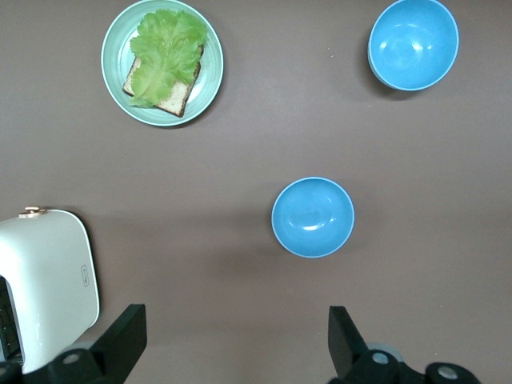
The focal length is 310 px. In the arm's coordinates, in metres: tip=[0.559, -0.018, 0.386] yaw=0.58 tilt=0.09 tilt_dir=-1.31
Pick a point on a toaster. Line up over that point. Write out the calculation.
Toaster: at (49, 287)
Where the gripper would land: (259, 192)
Offset right in the picture ≈ -0.300 m
Offset up in the picture ≈ -0.113 m
Picture right, in the arm's axes = (cos(yaw), sin(yaw)) = (cos(0.58), sin(0.58)) = (0.836, 0.548)
Picture up, in the arm's axes = (-sin(yaw), cos(yaw)) = (-0.548, 0.836)
Move = offset right · picture right + offset up · picture up = -0.300 · (0.836, 0.548) + (-0.113) · (-0.548, 0.836) = (-0.189, -0.259) m
Target = tip + move = (0.559, -0.018) + (-0.189, -0.259) = (0.370, -0.277) m
Length of the move = √((-0.189)² + (-0.259)²) = 0.321 m
Lined up already (within 0.02 m)? 0.321 ≥ 0.02, so no
